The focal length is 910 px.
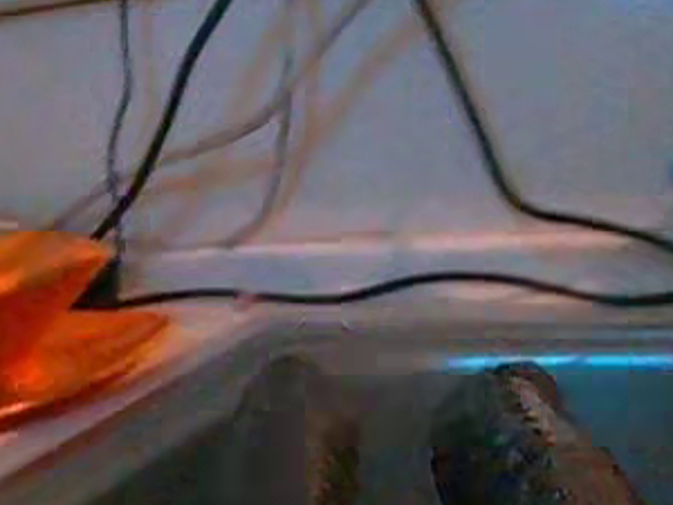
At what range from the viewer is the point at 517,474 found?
2.99 inches

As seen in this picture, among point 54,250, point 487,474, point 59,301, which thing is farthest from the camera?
point 54,250

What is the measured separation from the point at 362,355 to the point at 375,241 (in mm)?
118

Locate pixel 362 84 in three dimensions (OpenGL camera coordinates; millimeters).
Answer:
(15, 96, -530)

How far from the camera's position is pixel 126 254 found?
1.968ft

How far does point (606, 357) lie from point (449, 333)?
0.263 feet

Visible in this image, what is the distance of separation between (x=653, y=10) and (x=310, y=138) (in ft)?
0.66

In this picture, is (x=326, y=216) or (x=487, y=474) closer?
(x=487, y=474)

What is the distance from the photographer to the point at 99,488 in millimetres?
323

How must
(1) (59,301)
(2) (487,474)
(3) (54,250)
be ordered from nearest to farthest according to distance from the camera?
(2) (487,474), (1) (59,301), (3) (54,250)

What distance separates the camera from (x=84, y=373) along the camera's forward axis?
1.349 feet

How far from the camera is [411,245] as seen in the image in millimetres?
537

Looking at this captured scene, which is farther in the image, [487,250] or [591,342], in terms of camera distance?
[487,250]

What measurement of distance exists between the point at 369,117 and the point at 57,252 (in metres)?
0.19

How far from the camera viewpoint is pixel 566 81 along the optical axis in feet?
1.61

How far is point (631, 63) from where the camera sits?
479 millimetres

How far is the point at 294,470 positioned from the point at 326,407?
1.5 centimetres

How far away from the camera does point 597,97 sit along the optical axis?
48.7 cm

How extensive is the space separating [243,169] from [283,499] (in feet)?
1.66

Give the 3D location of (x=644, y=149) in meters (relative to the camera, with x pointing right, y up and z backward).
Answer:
(0.164, 0.054, -0.483)

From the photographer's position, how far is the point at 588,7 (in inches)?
18.96

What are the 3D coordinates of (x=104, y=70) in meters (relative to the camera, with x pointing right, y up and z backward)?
(-0.148, 0.114, -0.584)
